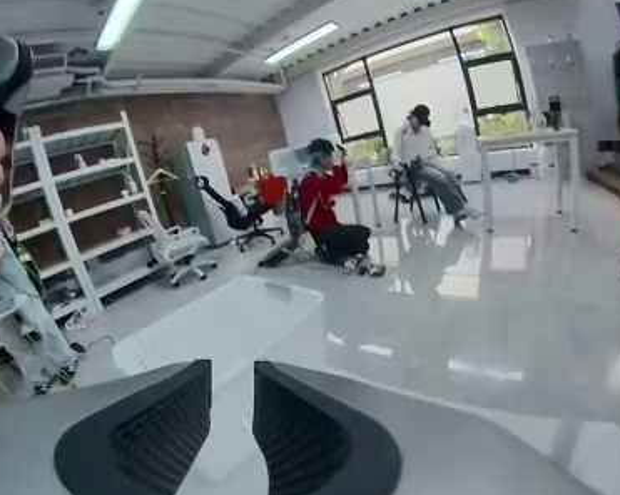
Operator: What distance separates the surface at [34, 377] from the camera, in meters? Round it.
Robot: roughly 0.88m
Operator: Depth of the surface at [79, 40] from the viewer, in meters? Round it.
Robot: roughly 1.42m
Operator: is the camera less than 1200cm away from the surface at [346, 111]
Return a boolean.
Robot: true
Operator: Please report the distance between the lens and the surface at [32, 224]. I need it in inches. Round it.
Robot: roughly 68in
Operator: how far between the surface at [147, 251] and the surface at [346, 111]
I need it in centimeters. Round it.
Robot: roughly 474cm
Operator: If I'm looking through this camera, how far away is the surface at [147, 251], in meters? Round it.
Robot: roughly 2.98m
